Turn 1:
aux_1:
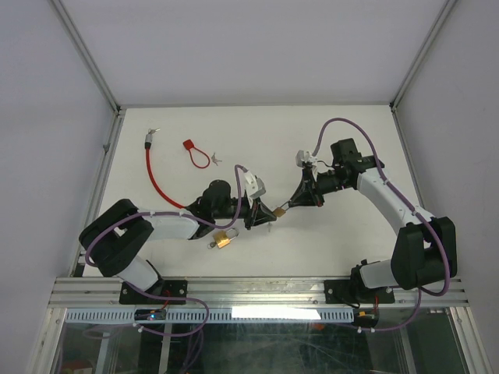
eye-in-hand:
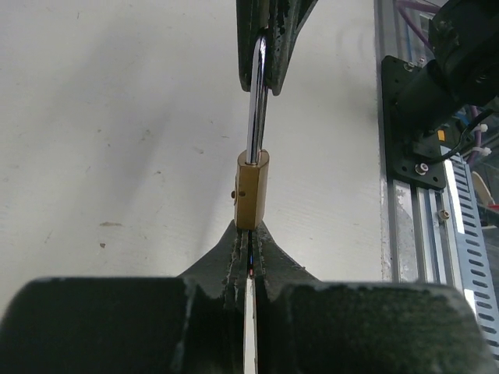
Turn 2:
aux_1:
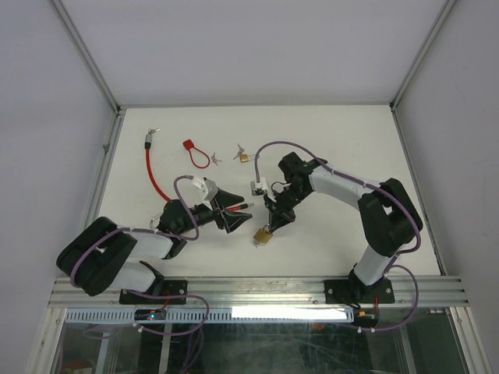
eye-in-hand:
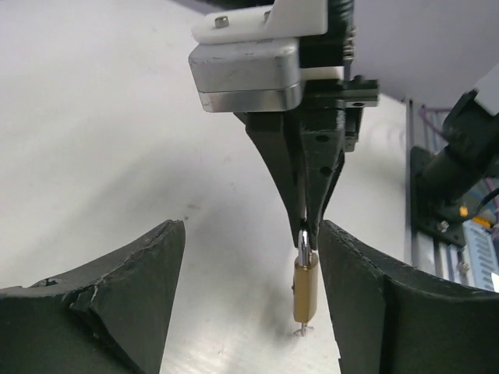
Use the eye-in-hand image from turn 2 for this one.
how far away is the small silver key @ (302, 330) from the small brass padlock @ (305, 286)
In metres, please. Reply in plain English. 0.061 m or so.
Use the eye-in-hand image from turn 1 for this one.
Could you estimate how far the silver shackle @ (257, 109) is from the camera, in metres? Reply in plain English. 0.109 m, roughly.
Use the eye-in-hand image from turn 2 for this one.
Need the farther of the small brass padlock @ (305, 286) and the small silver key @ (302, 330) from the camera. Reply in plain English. the small silver key
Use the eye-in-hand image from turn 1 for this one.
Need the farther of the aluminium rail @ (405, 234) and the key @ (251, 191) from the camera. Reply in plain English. Farther: the aluminium rail
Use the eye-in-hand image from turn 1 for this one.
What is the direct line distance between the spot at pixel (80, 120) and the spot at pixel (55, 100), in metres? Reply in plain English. Best guess: 0.029 m.
